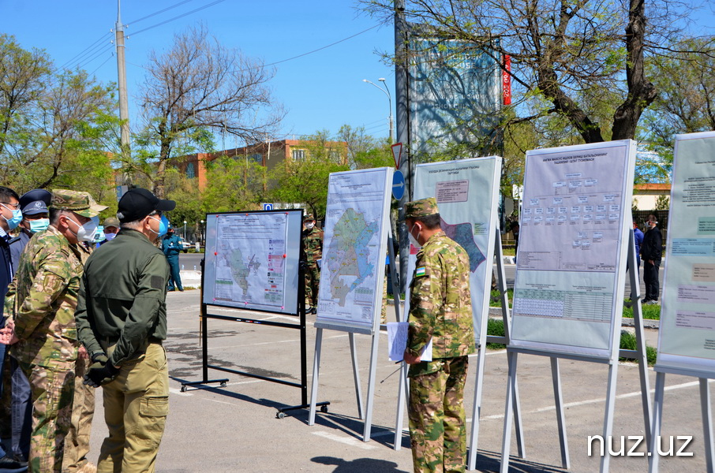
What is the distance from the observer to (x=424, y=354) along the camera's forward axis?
4.61 m

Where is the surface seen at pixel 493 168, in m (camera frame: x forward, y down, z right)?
(5.66, -0.58, 1.15)

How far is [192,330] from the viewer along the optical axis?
1370 centimetres

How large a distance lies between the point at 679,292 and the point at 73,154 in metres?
26.2

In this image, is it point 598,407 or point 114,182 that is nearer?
point 598,407

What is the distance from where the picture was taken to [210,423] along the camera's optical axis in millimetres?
6949

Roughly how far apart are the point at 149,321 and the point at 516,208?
1855 inches

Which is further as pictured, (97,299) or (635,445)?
(635,445)

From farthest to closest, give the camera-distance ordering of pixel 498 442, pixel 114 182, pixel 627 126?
1. pixel 114 182
2. pixel 627 126
3. pixel 498 442

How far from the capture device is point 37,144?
86.0 feet

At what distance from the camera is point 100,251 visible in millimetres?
4227

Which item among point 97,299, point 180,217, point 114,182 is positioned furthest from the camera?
point 180,217

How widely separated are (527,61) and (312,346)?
6.60 m

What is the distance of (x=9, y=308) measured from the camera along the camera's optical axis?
5.52 meters

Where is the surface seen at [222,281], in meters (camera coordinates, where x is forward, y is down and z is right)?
(8.42, 0.57, -1.70)

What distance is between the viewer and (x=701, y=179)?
4320 mm

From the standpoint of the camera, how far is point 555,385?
5.50m

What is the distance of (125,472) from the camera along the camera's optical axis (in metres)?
4.11

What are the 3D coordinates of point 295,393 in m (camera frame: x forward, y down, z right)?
(8.45, 1.99, -0.78)

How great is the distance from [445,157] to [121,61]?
1224cm

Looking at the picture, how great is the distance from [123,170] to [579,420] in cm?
2139

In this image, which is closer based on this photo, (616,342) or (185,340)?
(616,342)

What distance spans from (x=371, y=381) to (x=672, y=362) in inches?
110
